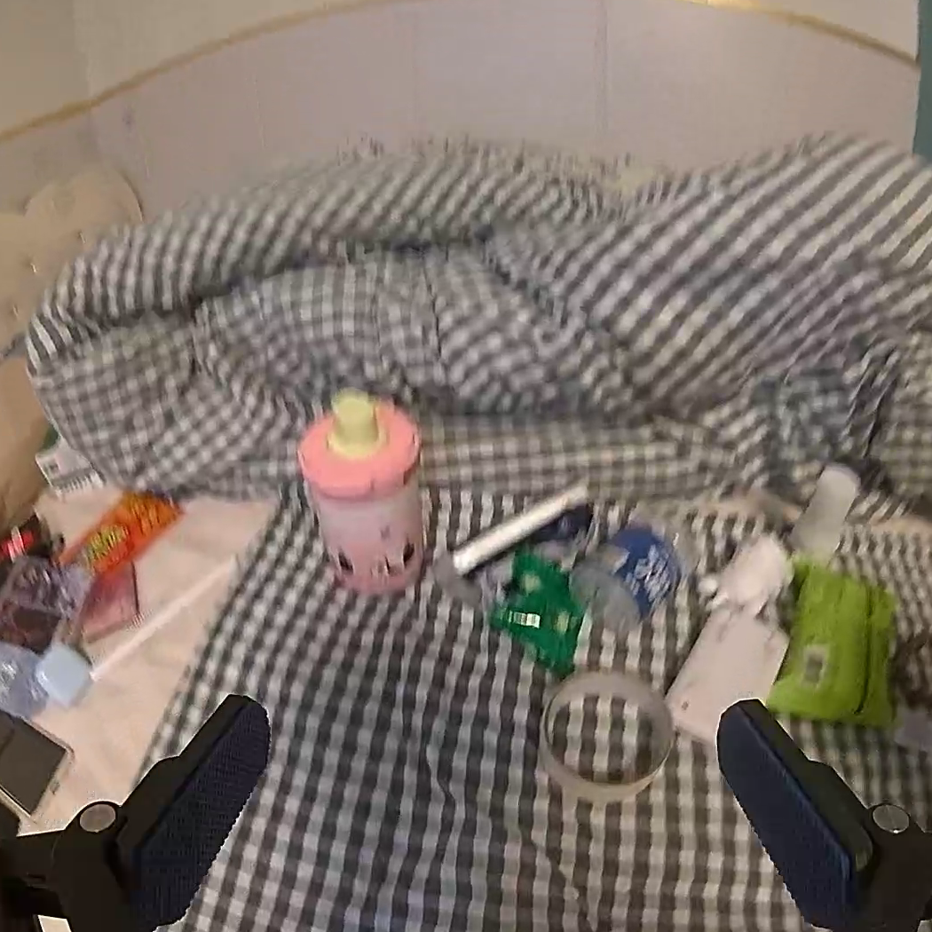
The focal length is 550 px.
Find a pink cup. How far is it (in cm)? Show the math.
Location: (358, 457)
Endpoints: (308, 494), (418, 488)
Size in pixels = sqrt((418 - 308)**2 + (494 - 488)**2) = 110 px
True size ~ 7.6 cm
Depth = focal length * true size / size in pixels = 550 * 7.6 / 110 = 38.0 cm
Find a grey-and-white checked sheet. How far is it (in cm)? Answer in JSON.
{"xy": [406, 914], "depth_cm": 26.6}
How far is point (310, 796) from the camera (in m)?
0.32
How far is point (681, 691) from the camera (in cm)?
33.6
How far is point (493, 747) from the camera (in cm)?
33.7
